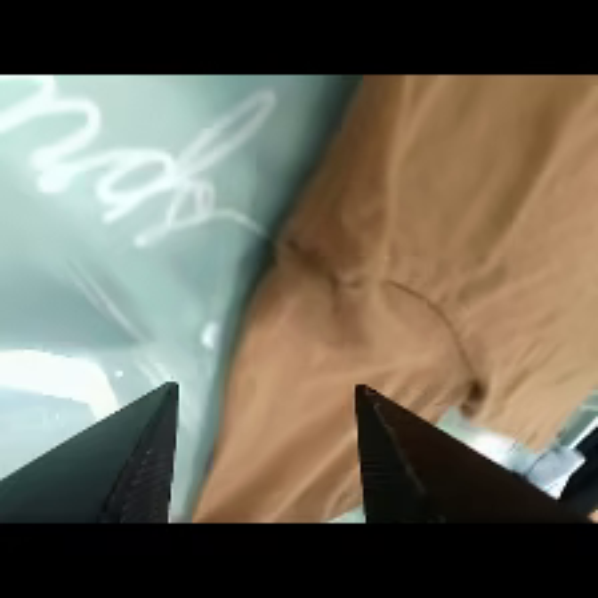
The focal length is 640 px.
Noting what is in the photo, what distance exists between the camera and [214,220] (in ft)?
0.537

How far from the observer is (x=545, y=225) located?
1.022 feet

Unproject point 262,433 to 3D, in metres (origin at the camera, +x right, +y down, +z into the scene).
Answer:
(-0.006, 0.049, 0.255)

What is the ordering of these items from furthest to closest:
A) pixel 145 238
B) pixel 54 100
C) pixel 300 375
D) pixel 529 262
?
pixel 529 262, pixel 300 375, pixel 145 238, pixel 54 100

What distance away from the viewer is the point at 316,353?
0.793 ft

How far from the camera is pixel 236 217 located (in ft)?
0.553

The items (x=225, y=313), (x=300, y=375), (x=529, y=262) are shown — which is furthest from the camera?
(x=529, y=262)

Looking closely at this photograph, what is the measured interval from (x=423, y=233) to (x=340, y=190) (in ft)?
0.204

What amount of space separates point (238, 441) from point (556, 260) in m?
0.212

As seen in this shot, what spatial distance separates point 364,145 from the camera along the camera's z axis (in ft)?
0.608

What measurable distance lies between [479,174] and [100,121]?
15.9cm

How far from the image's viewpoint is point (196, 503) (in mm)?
256

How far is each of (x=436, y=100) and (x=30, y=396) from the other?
14.3 centimetres

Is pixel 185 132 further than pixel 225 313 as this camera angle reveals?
No

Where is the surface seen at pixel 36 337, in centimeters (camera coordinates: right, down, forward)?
(-5.7, 0.7, 15.0)

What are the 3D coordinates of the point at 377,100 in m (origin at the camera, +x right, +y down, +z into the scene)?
(0.027, -0.058, 0.177)

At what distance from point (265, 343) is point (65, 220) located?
0.307ft

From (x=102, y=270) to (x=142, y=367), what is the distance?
0.040 metres

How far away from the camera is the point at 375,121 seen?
182 millimetres

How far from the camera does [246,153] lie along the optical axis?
15.7 cm

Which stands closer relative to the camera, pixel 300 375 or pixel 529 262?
pixel 300 375

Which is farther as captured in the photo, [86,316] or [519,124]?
[519,124]

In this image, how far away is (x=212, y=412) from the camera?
0.220 m
